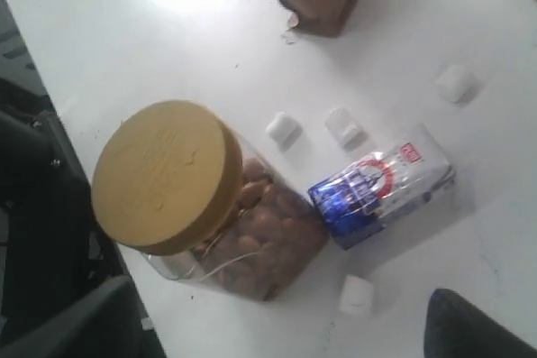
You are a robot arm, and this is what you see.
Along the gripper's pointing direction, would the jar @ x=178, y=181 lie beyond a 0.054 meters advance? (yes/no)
yes
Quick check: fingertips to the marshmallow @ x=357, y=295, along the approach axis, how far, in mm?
about 182 millimeters
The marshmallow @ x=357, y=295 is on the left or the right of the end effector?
right
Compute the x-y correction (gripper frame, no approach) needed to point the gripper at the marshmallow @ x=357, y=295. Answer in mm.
56 millimeters right, 111 millimeters down
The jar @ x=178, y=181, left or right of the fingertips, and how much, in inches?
2.2 inches left
